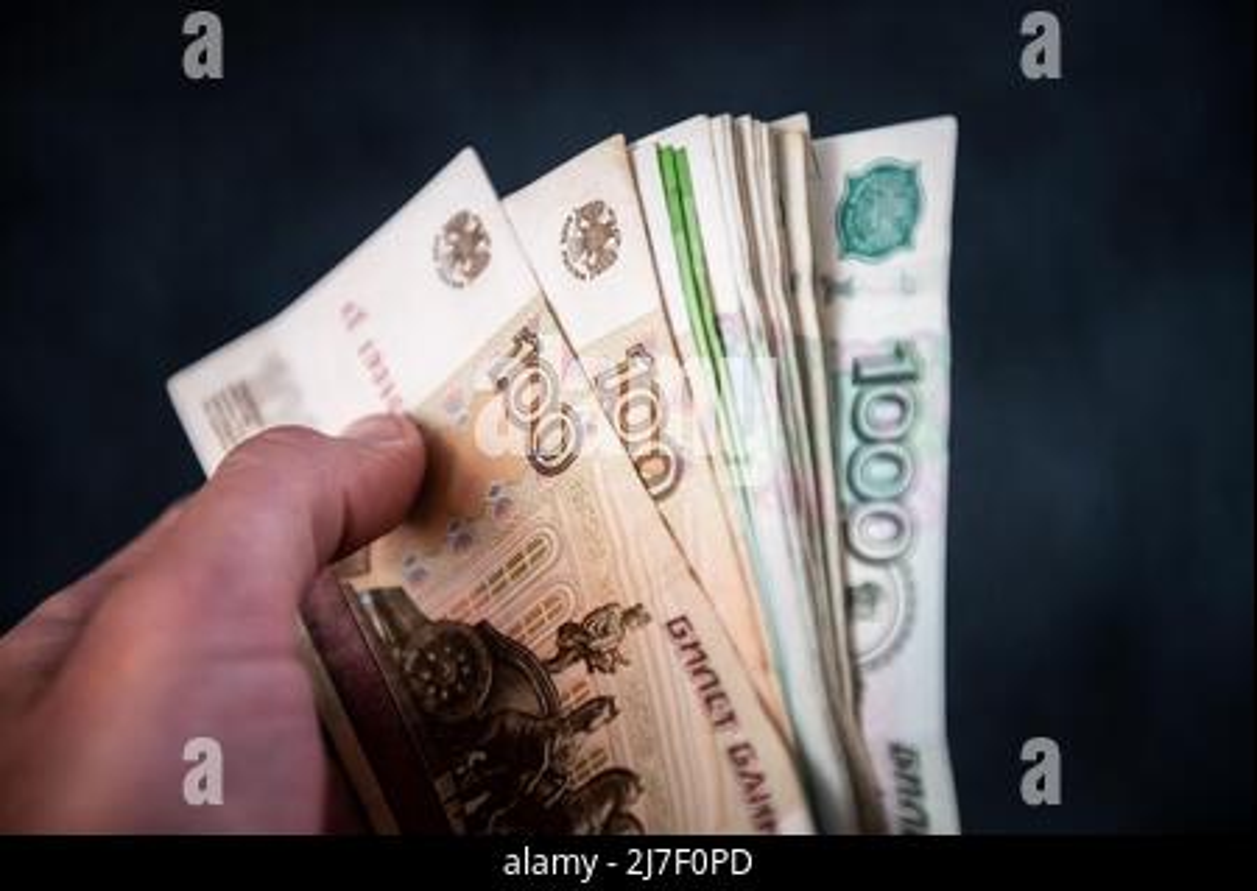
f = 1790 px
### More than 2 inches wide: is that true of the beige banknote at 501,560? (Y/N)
Y

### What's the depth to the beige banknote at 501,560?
12.1 inches

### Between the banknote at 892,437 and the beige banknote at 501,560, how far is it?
2.8 inches

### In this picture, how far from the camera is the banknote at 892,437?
12.3 inches

